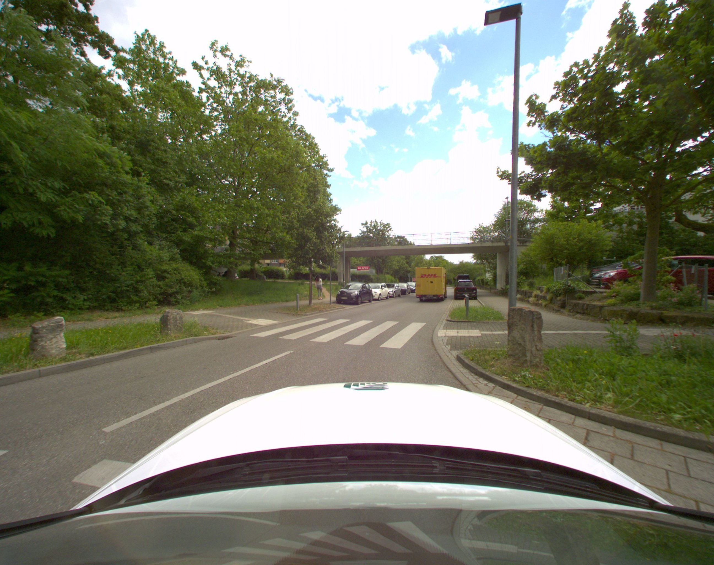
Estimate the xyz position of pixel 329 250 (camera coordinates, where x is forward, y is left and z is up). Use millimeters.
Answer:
(13662, 1650, 1531)

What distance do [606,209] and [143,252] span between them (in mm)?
18612

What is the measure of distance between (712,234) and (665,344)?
2724cm

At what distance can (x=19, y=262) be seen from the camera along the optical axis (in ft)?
27.2

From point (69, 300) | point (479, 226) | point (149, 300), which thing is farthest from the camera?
point (479, 226)

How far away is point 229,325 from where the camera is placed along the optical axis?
874 centimetres

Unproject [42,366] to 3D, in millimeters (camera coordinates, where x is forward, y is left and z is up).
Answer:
(4394, 5251, -1390)

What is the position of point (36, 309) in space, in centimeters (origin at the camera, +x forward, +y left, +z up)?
(841, 1025, -88)

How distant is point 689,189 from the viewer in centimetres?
698

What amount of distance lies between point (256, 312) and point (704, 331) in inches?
520

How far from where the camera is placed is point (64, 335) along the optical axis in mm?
5021

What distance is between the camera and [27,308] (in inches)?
325

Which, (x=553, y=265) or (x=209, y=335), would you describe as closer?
(x=209, y=335)

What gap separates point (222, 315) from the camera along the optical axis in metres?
10.3

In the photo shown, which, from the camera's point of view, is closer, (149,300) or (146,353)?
(146,353)

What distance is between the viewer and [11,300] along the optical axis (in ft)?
25.5

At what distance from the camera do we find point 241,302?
13981mm

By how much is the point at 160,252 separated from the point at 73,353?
7.39 meters

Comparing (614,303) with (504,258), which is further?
(504,258)

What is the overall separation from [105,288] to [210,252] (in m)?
4.33

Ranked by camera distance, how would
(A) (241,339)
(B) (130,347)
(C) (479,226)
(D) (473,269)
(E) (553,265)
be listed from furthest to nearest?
(D) (473,269) → (C) (479,226) → (E) (553,265) → (A) (241,339) → (B) (130,347)

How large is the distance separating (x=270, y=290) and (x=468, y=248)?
67.4ft

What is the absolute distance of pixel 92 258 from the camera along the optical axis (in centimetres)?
975
